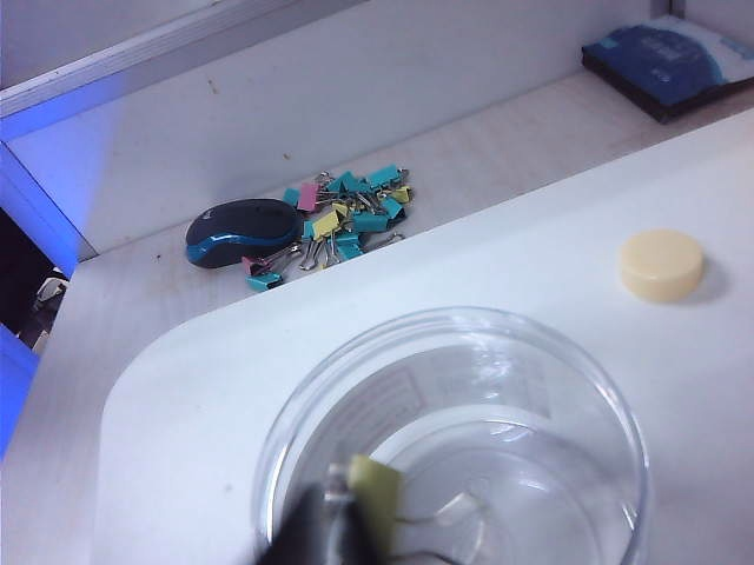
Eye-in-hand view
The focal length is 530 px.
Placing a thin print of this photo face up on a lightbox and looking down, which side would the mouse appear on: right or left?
left

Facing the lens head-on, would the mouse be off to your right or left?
right

